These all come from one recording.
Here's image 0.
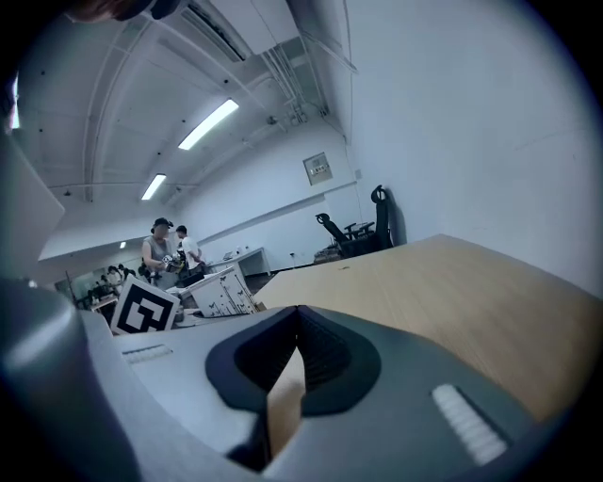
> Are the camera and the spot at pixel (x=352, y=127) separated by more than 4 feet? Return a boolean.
true
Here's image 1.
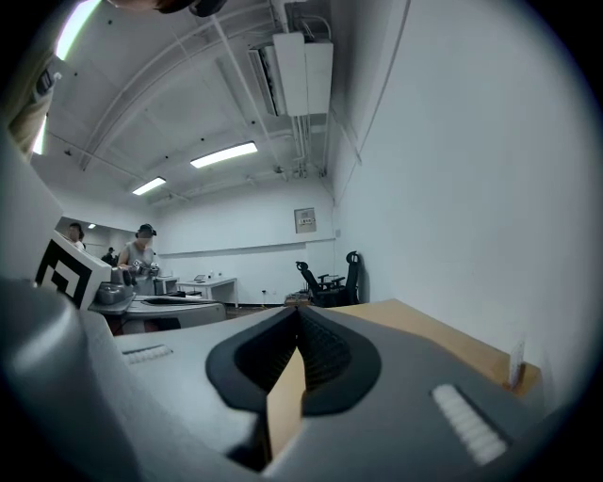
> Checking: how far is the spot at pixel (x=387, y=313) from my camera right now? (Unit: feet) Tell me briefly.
Close to 2.2 feet.
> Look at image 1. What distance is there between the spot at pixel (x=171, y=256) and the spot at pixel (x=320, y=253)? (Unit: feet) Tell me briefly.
Just about 13.3 feet.
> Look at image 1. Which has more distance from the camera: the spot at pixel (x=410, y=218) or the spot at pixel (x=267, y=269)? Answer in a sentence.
The farther one is the spot at pixel (x=267, y=269).
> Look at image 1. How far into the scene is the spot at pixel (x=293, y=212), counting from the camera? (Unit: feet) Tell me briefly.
Close to 9.8 feet.
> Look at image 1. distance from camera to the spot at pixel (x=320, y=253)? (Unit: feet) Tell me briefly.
Looks like 9.3 feet.
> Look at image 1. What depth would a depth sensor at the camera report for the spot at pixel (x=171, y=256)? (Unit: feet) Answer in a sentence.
I'd say 10.5 feet.
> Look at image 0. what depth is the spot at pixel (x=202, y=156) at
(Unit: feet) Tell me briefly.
Around 8.2 feet.
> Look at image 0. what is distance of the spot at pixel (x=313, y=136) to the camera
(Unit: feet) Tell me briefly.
Estimated at 7.6 feet.
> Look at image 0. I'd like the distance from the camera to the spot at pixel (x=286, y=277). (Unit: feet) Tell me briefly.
Close to 2.5 feet.
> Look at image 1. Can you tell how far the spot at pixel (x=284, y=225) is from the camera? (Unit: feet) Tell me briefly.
9.7 feet, roughly.
